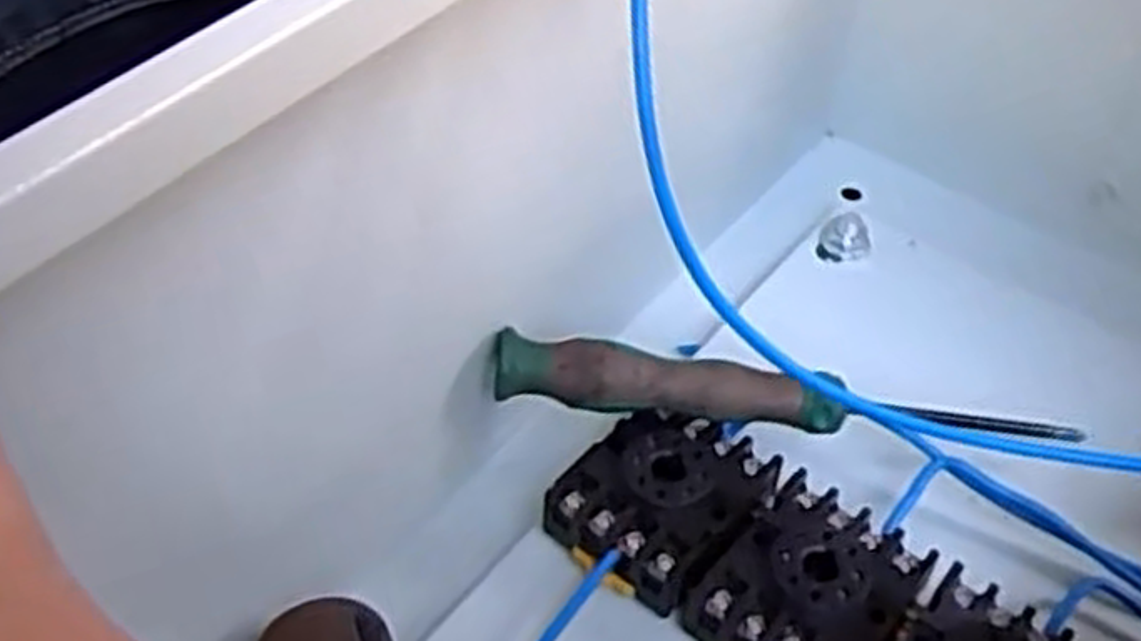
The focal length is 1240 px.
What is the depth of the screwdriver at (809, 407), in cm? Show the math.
Edges: (492, 367), (1078, 433)
Actual size across the view ≈ 15.5 cm
Apparent size = sqrt((1078 - 492)^2 + (433 - 367)^2) = 590 px
Depth = focal length * actual size / apparent size = 1240 * 15.5 / 590 = 32.6 cm
